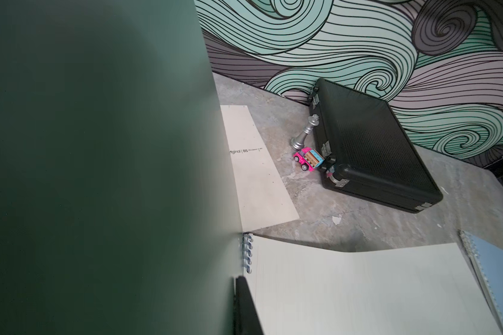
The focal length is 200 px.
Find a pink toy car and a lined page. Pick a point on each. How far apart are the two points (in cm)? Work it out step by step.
Pink toy car: at (308, 157), depth ≈ 38.6 cm
Lined page: at (382, 287), depth ≈ 30.0 cm
Difference across the image ≈ 20.2 cm
Depth difference = 38.6 - 30.0 = 8.6 cm
Straight-line distance = √(difference across the image² + depth difference²) = √(20.2² + 8.6²) = 22.0 cm
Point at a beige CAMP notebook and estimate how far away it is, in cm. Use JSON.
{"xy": [266, 205], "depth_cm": 32.9}
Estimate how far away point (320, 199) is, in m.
0.37
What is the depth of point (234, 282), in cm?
9.0
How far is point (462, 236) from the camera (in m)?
0.41
